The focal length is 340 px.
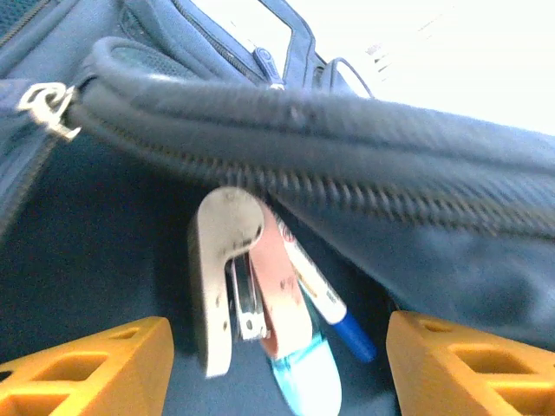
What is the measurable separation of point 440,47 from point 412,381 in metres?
0.63

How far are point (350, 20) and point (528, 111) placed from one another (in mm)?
326

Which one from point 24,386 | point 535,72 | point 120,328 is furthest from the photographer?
point 535,72

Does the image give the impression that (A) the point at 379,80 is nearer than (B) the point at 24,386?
No

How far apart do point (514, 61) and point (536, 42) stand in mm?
31

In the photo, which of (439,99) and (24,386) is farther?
(439,99)

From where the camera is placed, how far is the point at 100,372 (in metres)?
0.06

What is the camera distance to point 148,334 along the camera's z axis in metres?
0.08

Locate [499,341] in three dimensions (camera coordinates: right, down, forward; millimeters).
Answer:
(48, 28, 72)

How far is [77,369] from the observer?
0.07 m

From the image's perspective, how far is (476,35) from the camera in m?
0.52

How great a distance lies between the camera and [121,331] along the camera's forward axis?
0.08 m

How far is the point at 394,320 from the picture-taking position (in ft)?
0.29

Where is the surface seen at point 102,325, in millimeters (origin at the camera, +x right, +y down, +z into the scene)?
(-58, 40, 115)

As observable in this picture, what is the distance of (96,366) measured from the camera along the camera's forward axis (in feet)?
0.23

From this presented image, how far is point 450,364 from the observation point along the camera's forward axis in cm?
6.4
